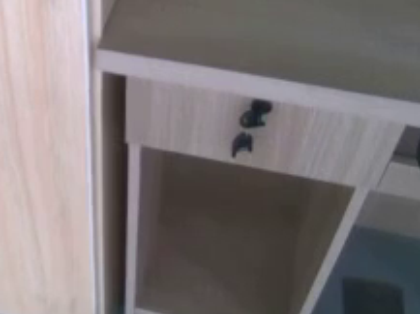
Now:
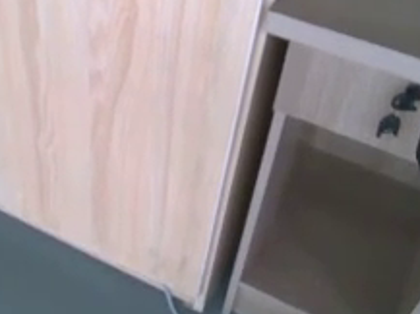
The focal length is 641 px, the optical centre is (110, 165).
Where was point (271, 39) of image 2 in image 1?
[107, 76]
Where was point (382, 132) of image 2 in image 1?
[237, 150]
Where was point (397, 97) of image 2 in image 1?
[245, 116]
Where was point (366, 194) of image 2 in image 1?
[241, 188]
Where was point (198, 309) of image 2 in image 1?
out of view
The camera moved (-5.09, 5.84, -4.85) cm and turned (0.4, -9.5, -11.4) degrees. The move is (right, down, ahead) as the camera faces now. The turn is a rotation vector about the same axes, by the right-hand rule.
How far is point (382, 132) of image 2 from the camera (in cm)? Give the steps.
In image 1: (237, 150)
Lens distortion: small
Without the rotation = (237, 150) rotated by (-0.4, 9.5, 11.4) degrees = (352, 191)
Parallax in y = 191 - 132 = 59 px
Pixels from centre = 191 - 165 = 26 px
Depth = (focal length * move down - pixels from centre * move ahead) / parallax = (641 * 5.84 - 26 * (-4.85)) / 59 = (3743.44 - (-126.1)) / 59 = 3869.54 / 59 = 65.6 cm
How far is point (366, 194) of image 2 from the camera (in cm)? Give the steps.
In image 1: (241, 188)
Lens distortion: small
Without the rotation = (241, 188) rotated by (-0.4, 9.5, 11.4) degrees = (348, 231)
Parallax in y = 231 - 194 = 37 px
Pixels from centre = 231 - 165 = 66 px
Depth = (focal length * move down - pixels from centre * move ahead) / parallax = (641 * 5.84 - 66 * (-4.85)) / 37 = (3743.44 - (-320.1)) / 37 = 4063.54 / 37 = 109.8 cm
